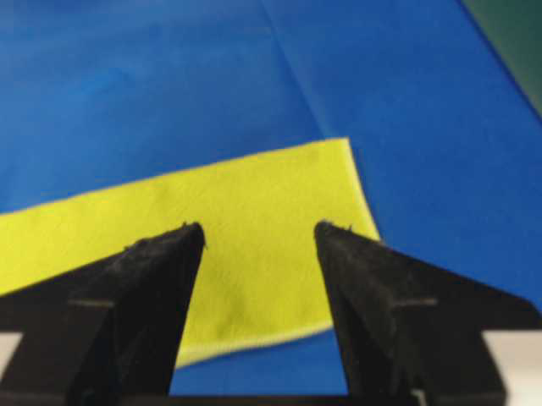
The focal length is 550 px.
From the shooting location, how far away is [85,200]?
1.284 ft

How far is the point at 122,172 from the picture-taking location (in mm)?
407

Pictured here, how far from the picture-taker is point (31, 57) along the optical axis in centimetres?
47.0

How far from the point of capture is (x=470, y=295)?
8.6 centimetres

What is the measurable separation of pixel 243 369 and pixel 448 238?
0.164 metres

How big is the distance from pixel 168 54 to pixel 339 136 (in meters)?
0.166

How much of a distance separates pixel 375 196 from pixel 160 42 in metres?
0.233

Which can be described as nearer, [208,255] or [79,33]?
[208,255]

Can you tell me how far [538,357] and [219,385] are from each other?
27.9 centimetres

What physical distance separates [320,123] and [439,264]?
14.1cm

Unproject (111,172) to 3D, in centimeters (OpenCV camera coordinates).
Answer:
(-11.5, -2.8, 40.7)

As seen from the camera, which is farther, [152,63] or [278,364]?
[152,63]

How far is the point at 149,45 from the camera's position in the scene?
476 mm

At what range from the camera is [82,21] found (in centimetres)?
49.3

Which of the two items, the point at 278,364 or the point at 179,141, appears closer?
the point at 278,364

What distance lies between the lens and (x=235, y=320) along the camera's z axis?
0.346 m

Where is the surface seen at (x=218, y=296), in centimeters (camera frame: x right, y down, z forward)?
(-3.1, 5.5, 35.5)

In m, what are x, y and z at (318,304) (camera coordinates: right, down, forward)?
(0.033, 0.060, 0.352)

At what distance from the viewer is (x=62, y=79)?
1.499 feet

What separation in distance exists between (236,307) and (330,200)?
0.339 ft

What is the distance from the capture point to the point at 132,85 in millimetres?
452
